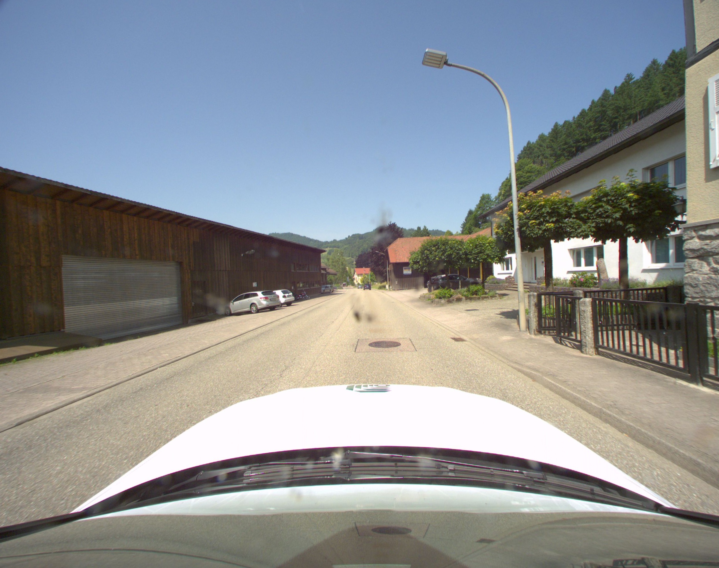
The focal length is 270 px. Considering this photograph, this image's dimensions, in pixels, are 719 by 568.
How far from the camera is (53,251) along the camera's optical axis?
11.9 meters

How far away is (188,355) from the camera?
6673mm

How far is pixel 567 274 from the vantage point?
15505 mm

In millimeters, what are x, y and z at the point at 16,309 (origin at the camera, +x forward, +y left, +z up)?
(10809, 13994, -1068)

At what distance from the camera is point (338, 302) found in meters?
24.3

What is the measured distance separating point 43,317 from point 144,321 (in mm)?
4605

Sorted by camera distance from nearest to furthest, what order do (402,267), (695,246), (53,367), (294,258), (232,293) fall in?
(695,246) → (53,367) → (232,293) → (294,258) → (402,267)

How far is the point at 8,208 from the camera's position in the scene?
10.7 m

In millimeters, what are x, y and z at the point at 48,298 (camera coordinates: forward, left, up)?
(11753, 13811, -710)

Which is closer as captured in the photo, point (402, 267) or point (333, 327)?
point (333, 327)

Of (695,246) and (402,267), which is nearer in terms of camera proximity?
(695,246)

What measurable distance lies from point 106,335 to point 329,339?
565 inches

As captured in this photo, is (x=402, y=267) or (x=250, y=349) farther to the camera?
(x=402, y=267)

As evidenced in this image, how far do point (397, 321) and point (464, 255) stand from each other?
7248 millimetres

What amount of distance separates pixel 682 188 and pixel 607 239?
3683 mm

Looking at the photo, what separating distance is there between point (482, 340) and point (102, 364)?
8962 millimetres

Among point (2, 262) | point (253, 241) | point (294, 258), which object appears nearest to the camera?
point (2, 262)

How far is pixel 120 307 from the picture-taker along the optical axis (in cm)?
1486

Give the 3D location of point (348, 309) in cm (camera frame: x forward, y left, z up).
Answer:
(1620, 96, -160)

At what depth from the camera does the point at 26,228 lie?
11.2 m

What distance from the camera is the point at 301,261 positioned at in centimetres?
3681

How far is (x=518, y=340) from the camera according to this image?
6.42 metres

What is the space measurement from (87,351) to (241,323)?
16.2 feet
